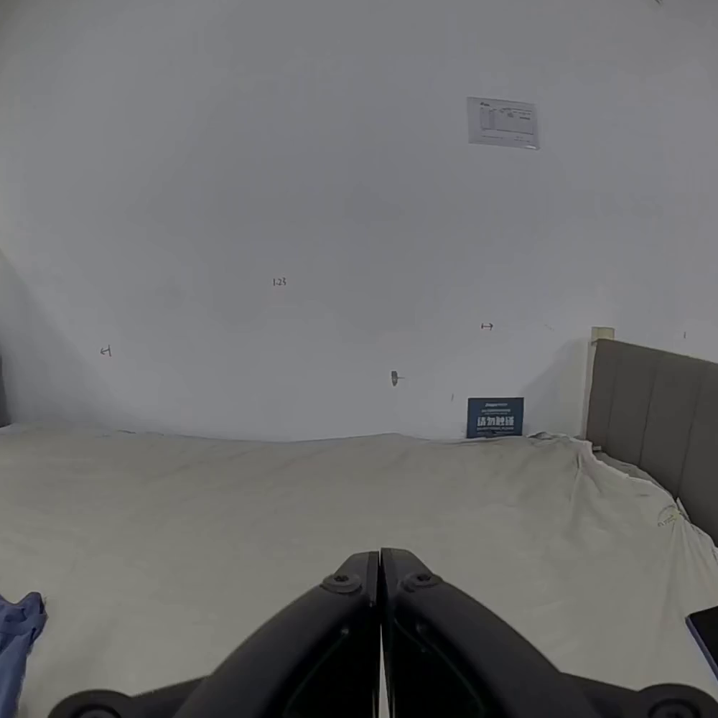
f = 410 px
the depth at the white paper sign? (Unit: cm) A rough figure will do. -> 106cm
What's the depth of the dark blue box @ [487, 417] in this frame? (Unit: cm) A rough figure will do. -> 123cm
